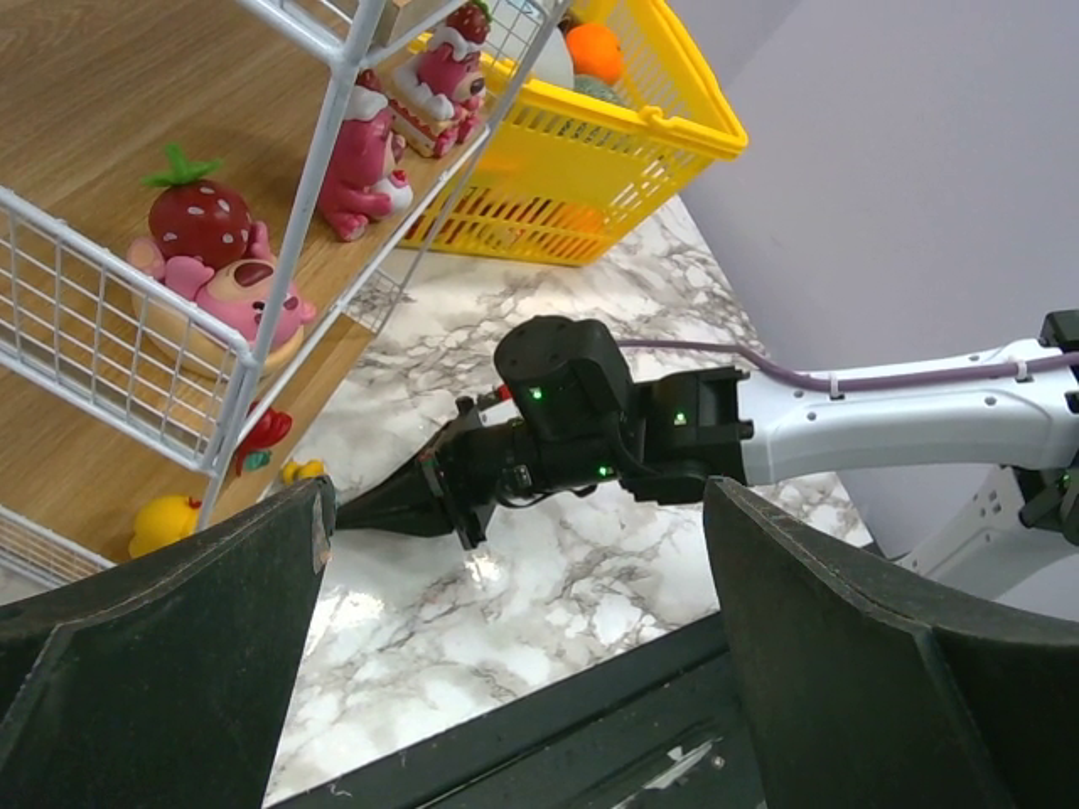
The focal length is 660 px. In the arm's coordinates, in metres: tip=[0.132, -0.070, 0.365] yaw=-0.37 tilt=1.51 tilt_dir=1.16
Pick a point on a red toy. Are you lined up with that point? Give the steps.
Red toy: at (199, 219)
Spot straight below the gripper: (233, 734)
Error right in the picture ≈ -0.088 m
Error up in the picture ≈ 0.102 m
Picture right, in the arm's axes = (cos(yaw), sin(yaw)) = (cos(-0.37), sin(-0.37)) = (0.932, -0.362)
Picture up, in the arm's axes = (-sin(yaw), cos(yaw)) = (0.362, 0.932)
Move = error right · picture right + error up · picture up = -0.088 · (0.932, -0.362) + 0.102 · (0.362, 0.932) = (-0.045, 0.127) m
New position = tip + move = (0.132, -0.070) + (-0.045, 0.127) = (0.087, 0.057) m
Length of the move = √((-0.045)² + 0.127²) = 0.135 m
Lined up (within 0.02 m)? 0.135 ≥ 0.02, so no
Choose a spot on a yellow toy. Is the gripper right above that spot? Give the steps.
Yellow toy: at (166, 521)
Spot straight below the gripper: (233, 734)
Error right in the picture ≈ -0.072 m
Error up in the picture ≈ 0.095 m
Picture right, in the arm's axes = (cos(yaw), sin(yaw)) = (cos(-0.37), sin(-0.37)) = (0.932, -0.362)
Picture up, in the arm's axes = (-sin(yaw), cos(yaw)) = (0.362, 0.932)
Move = error right · picture right + error up · picture up = -0.072 · (0.932, -0.362) + 0.095 · (0.362, 0.932) = (-0.033, 0.115) m
New position = tip + move = (0.132, -0.070) + (-0.033, 0.115) = (0.099, 0.045) m
Length of the move = √((-0.033)² + 0.115²) = 0.120 m
Lined up (within 0.02 m)? 0.120 ≥ 0.02, so no
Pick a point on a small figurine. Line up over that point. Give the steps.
Small figurine: at (435, 93)
Spot straight below the gripper: (233, 734)
Error right in the picture ≈ -0.017 m, ignoring height (the point only appears right of the landing spot because of the viewpoint)
Error up in the picture ≈ 0.260 m
Picture right, in the arm's axes = (cos(yaw), sin(yaw)) = (cos(-0.37), sin(-0.37)) = (0.932, -0.362)
Picture up, in the arm's axes = (-sin(yaw), cos(yaw)) = (0.362, 0.932)
Move = error right · picture right + error up · picture up = -0.017 · (0.932, -0.362) + 0.260 · (0.362, 0.932) = (0.078, 0.248) m
New position = tip + move = (0.132, -0.070) + (0.078, 0.248) = (0.210, 0.178) m
Length of the move = √(0.078² + 0.248²) = 0.260 m
Lined up before moving (within 0.02 m)? 0.260 ≥ 0.02, so no
